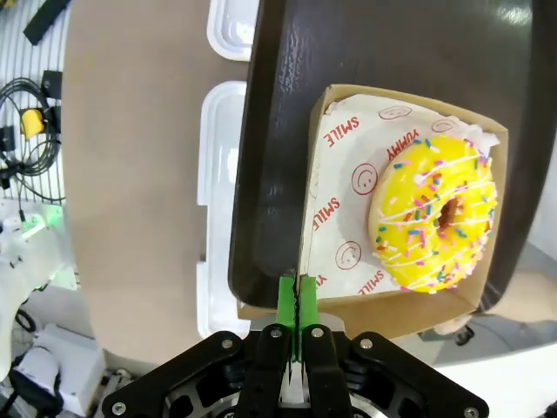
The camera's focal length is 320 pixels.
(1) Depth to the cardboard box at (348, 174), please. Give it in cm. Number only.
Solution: 16.0
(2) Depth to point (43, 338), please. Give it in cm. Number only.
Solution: 134.6
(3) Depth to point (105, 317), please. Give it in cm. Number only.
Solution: 53.9
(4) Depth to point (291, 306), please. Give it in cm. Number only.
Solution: 12.1
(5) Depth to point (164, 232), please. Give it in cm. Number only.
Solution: 46.8
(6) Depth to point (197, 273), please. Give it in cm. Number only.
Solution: 48.1
